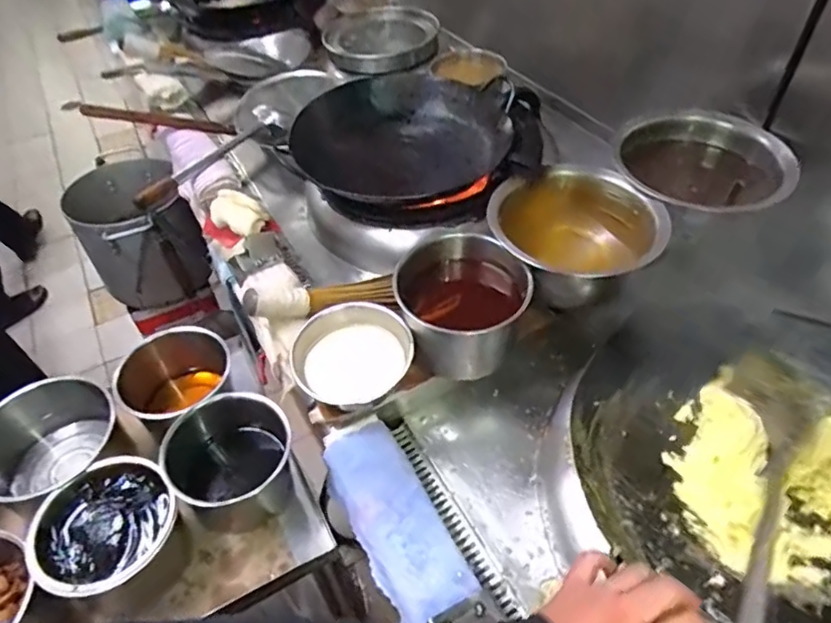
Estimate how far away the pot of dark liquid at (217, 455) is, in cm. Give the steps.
Edges: (160, 448), (291, 448)
Actual span ≈ 17.8 cm
Span in pixels = 291 - 160 = 131 px
Focal length ≈ 550 px
Distance = focal length * actual span / span in pixels = 550 * 17.8 / 131 = 74.7 cm
